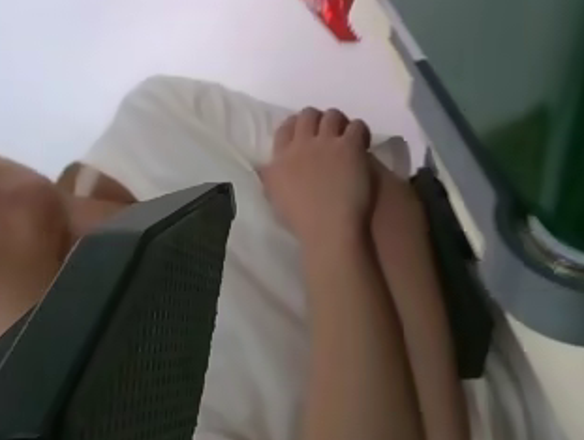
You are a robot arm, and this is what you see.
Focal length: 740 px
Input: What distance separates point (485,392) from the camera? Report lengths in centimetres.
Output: 65.0 centimetres
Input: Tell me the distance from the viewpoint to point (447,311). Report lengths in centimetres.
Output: 62.7 centimetres
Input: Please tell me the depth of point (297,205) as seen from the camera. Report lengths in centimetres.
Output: 65.2 centimetres
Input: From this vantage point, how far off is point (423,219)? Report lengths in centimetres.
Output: 67.2 centimetres
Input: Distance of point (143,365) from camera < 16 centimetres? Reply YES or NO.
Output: YES
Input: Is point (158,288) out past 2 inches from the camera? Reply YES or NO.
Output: YES
